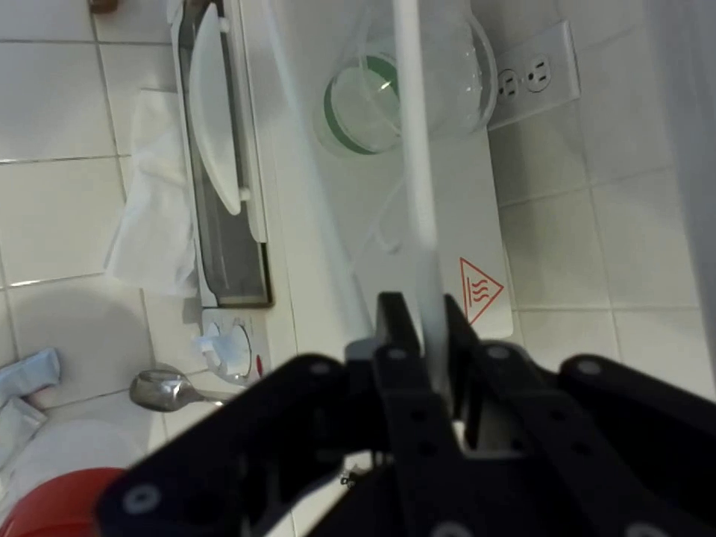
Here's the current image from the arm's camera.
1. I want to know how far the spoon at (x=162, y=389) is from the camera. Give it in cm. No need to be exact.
50 cm
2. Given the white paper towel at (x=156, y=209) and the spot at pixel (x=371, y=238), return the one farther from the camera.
the white paper towel at (x=156, y=209)
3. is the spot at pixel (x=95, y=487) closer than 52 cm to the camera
yes
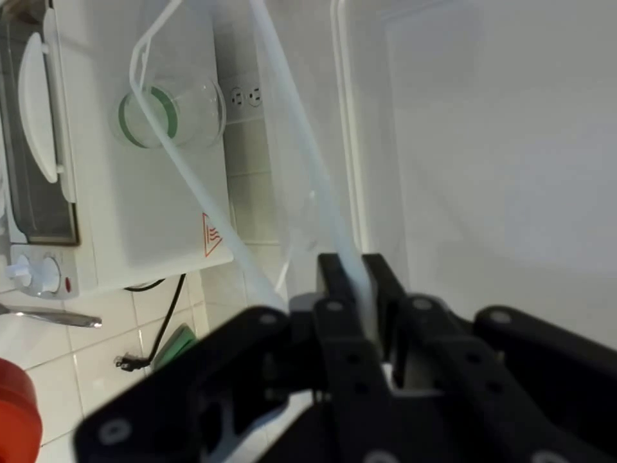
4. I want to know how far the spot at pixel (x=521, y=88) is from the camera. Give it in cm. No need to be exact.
20 cm
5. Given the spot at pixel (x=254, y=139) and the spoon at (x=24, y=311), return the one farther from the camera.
the spot at pixel (x=254, y=139)
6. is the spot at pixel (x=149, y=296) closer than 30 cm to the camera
no
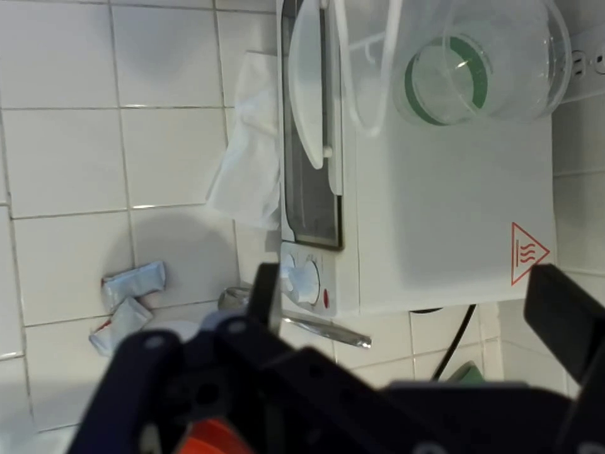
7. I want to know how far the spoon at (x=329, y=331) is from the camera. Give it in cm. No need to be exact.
58 cm
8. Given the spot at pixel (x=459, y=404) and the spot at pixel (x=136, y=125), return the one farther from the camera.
the spot at pixel (x=136, y=125)
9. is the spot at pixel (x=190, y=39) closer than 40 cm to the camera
no
